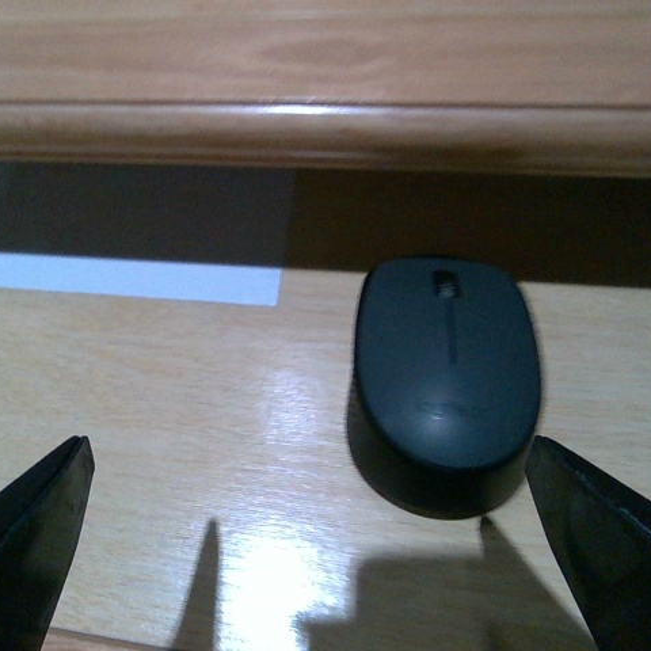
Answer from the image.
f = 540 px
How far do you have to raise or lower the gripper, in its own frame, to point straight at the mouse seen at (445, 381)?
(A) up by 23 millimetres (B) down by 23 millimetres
B
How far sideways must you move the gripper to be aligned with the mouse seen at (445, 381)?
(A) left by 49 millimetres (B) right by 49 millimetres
B
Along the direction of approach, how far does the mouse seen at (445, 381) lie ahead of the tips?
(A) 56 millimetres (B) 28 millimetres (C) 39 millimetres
A
